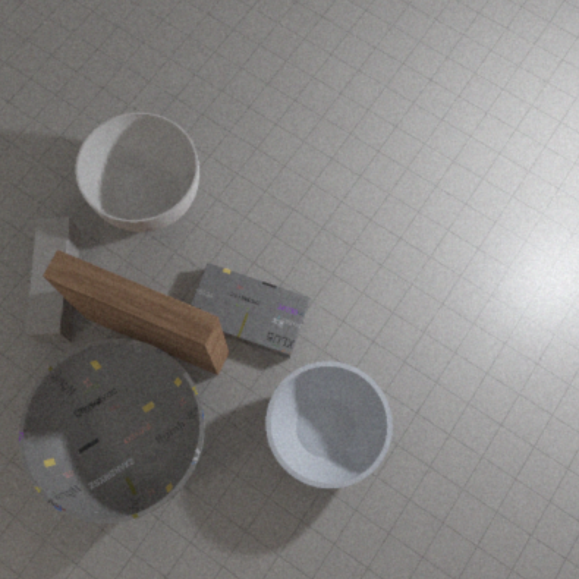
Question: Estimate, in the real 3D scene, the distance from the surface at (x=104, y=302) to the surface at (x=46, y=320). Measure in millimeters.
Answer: 119mm

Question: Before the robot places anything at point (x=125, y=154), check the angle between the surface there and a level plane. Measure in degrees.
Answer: 55°

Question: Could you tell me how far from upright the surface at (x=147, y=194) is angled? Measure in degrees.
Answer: 90°

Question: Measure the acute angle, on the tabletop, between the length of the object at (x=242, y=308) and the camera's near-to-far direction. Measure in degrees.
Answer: 74°

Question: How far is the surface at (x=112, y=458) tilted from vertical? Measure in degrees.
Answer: 90°

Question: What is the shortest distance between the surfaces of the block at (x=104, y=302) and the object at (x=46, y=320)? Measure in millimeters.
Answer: 12mm

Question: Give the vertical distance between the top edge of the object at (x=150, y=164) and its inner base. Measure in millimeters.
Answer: 60mm

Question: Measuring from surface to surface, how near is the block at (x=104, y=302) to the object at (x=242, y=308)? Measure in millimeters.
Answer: 10mm

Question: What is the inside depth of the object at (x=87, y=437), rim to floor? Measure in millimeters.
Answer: 57mm

